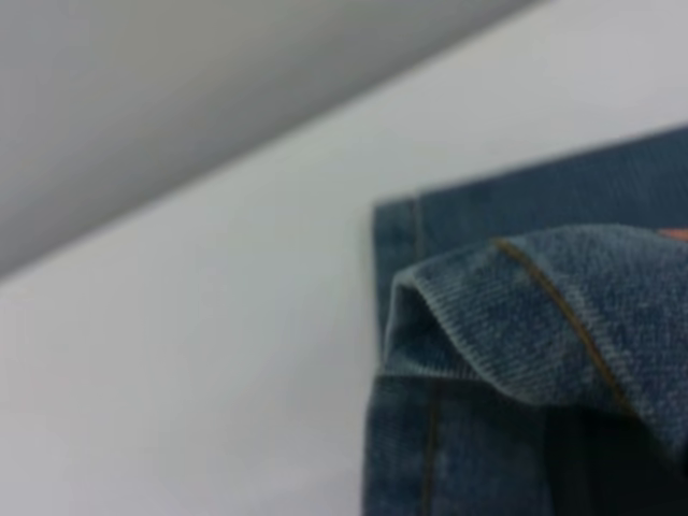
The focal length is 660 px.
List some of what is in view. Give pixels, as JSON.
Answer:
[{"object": "leg", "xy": [516, 312]}]

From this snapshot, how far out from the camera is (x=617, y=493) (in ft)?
0.280
